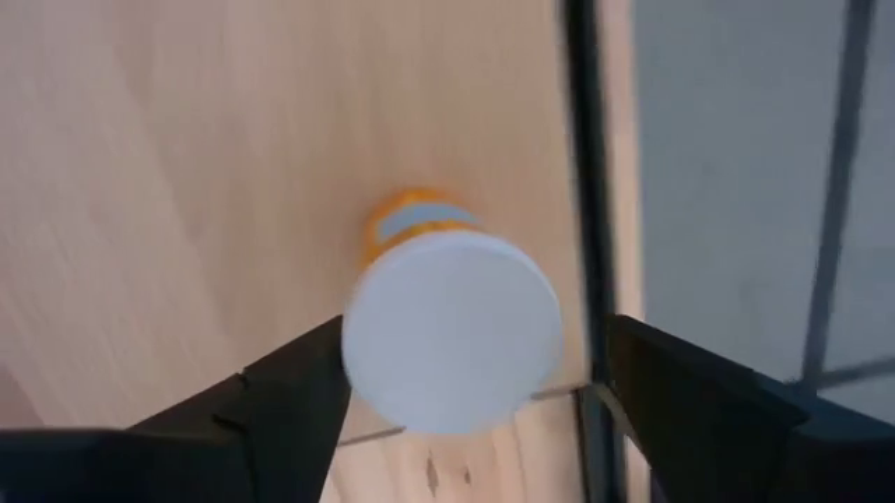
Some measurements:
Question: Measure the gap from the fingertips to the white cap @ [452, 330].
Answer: 0.016 metres

